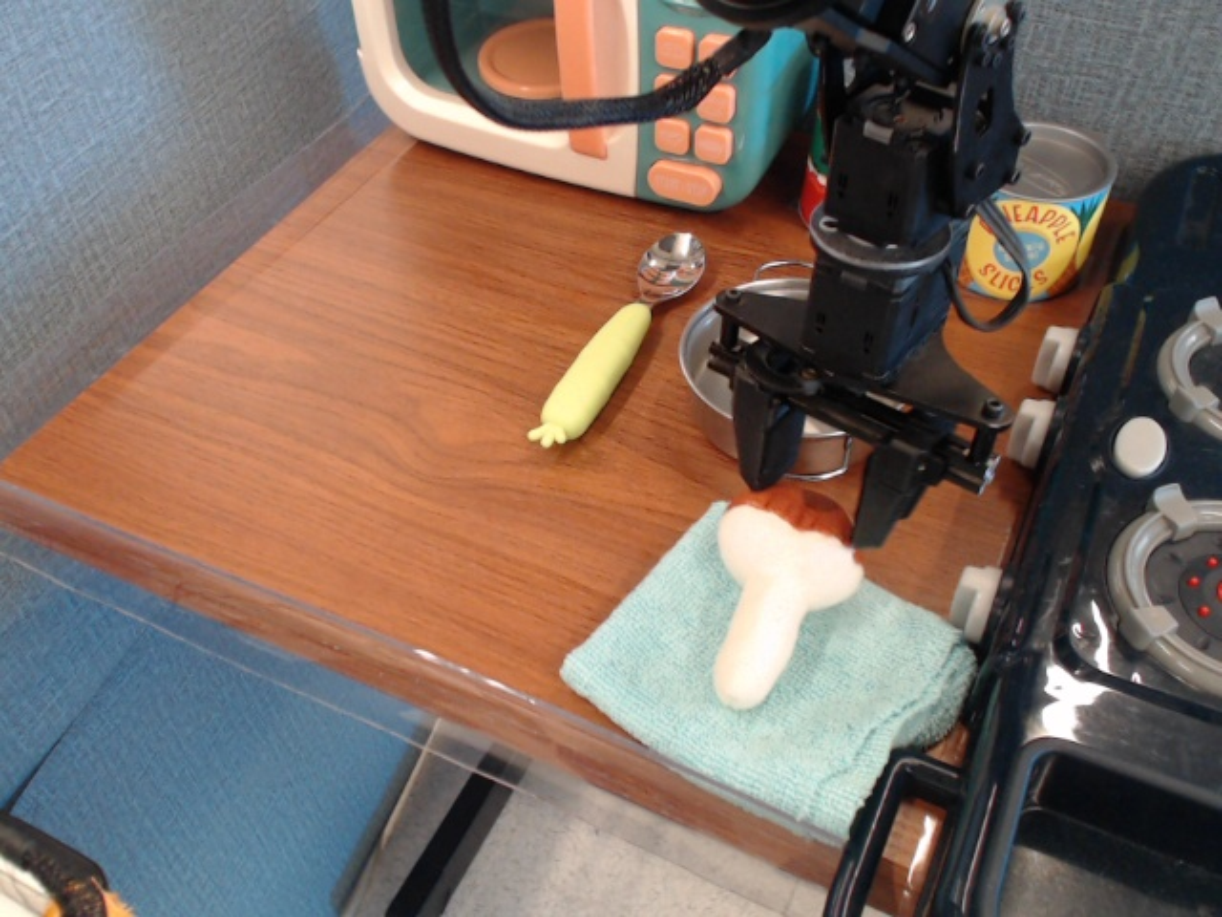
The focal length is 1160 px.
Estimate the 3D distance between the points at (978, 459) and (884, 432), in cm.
3.0
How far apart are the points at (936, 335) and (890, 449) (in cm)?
4.4
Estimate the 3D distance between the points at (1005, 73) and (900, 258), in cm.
5.3
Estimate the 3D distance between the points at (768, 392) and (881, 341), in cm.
4.7
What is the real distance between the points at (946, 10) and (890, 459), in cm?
13.6
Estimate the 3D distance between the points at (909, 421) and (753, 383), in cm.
5.2
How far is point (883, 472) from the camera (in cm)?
36.0
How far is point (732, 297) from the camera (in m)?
0.384
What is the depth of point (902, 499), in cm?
36.1
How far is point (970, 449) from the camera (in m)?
0.349
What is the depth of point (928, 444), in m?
0.351
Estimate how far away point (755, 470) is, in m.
0.400
